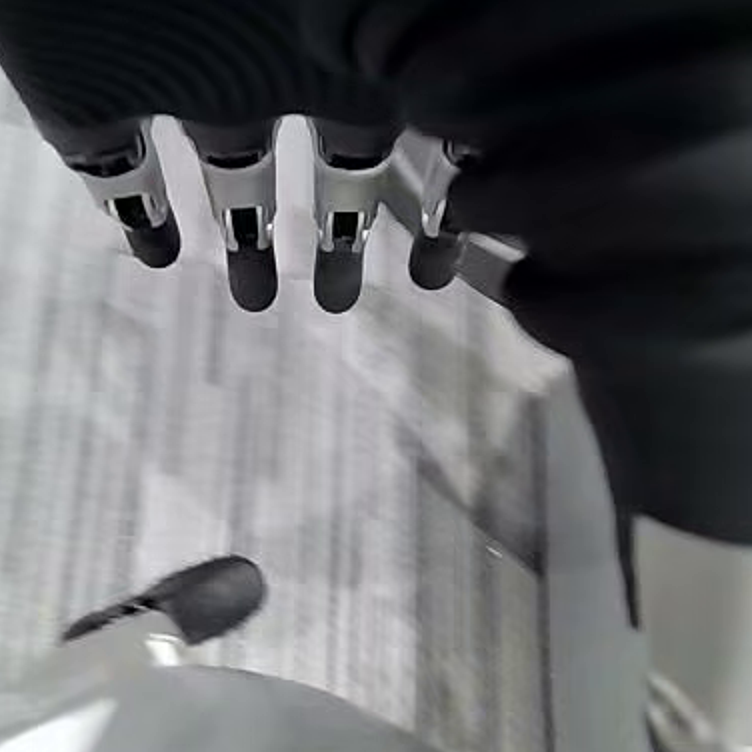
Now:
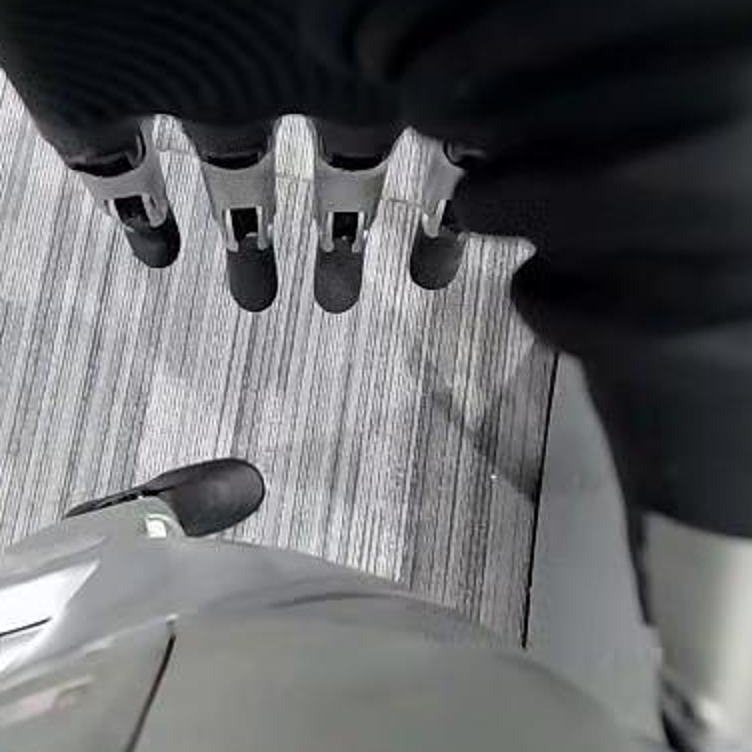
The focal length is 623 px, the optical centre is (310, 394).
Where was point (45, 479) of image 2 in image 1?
[41, 595]
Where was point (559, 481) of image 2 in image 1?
[565, 554]
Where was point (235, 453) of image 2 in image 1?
[232, 549]
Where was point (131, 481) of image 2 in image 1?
[128, 589]
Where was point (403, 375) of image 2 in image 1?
[391, 454]
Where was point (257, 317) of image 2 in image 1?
[245, 410]
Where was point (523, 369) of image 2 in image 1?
[513, 439]
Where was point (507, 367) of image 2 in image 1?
[497, 438]
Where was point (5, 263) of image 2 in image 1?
out of view
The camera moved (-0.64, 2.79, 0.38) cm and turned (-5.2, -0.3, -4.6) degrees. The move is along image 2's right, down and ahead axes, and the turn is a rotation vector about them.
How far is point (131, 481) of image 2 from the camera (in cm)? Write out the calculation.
In image 1: (128, 589)
Lens distortion: small
With the camera's turn undone = (128, 589) rotated by (5.2, 0.3, 4.6) degrees = (123, 514)
Disparity in y = 514 - 481 = 33 px
Pixels from centre = 514 - 394 = 120 px
Depth = (focal length × move down - pixels from centre × move ahead) / disparity = (623 × 2.79 - 120 × 0.38) / 33 = (1738.17 - 45.6) / 33 = 1692.57 / 33 = 51.3 cm
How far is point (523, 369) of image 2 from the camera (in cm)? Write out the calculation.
In image 1: (513, 439)
Lens distortion: small
With the camera's turn undone = (513, 439) rotated by (5.2, 0.3, 4.6) degrees = (514, 399)
Disparity in y = 399 - 369 = 30 px
Pixels from centre = 399 - 394 = 5 px
Depth = (focal length × move down - pixels from centre × move ahead) / disparity = (623 × 2.79 - 5 × 0.38) / 30 = (1738.17 - 1.9) / 30 = 1736.27 / 30 = 57.9 cm
